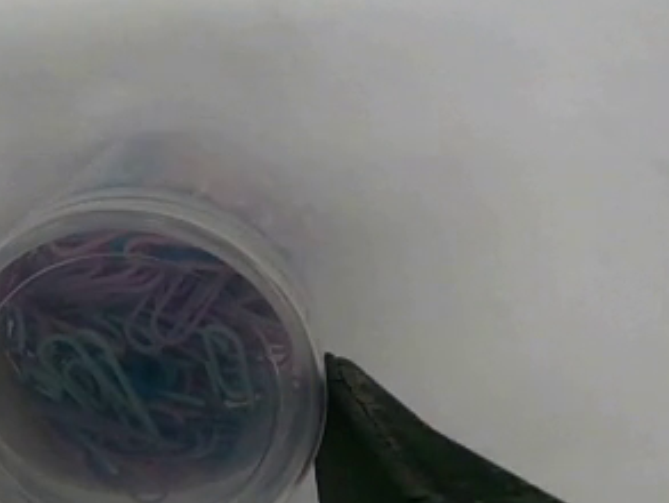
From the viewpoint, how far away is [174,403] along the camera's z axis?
0.135 m

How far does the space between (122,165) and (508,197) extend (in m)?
0.081

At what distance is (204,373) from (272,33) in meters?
0.076

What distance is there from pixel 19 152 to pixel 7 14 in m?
0.027

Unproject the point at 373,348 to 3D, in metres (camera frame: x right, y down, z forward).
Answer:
(0.008, 0.022, 0.205)

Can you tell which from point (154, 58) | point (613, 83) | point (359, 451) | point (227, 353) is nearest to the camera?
point (359, 451)

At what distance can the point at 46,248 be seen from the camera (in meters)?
0.129

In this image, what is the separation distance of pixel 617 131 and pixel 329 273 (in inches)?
2.59

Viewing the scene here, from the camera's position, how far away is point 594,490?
227mm

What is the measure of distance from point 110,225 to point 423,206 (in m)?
0.084

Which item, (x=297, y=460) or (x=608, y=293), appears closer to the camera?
(x=297, y=460)

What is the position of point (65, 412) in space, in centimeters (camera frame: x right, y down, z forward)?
(-4.1, 2.5, 13.3)

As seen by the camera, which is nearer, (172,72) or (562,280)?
(172,72)

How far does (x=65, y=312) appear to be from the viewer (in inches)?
5.15

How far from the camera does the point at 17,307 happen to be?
0.130 m

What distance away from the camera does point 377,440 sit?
0.106 metres

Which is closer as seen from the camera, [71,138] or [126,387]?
[126,387]

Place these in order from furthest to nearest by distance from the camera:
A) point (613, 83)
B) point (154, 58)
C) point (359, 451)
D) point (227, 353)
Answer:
1. point (613, 83)
2. point (154, 58)
3. point (227, 353)
4. point (359, 451)

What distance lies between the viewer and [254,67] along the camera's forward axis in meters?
0.180

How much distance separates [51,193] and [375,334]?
7.7 centimetres

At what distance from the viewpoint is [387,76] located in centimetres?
18.6

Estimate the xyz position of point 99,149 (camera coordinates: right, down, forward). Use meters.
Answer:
(-0.048, -0.021, 0.179)

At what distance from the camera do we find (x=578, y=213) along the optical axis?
0.204 meters
